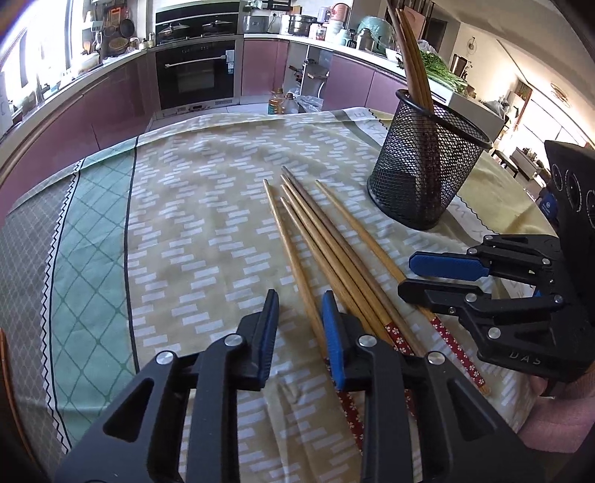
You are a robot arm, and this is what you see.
Tell me how far into the scene pixel (247, 299) sits, measured from the camera. Give it in centimetres.
Answer: 12.6 cm
Depth estimate for pixel (443, 124), please. Give it in centimetres.
Answer: 10.9 cm
Give the depth of pixel (433, 175) relative to the camera. Give it in centimetres.
Answer: 14.2 cm
Tell me the depth offset from pixel (257, 368) to pixel (103, 247). Give it in centimetres.
Answer: 5.8 cm
What's the distance from my viewpoint to pixel (253, 428)? Give it in centimetres.
Answer: 8.2 cm
How far away does pixel (151, 165) sit from the point where this was shot? Give it in centimetres.
Answer: 18.6 cm
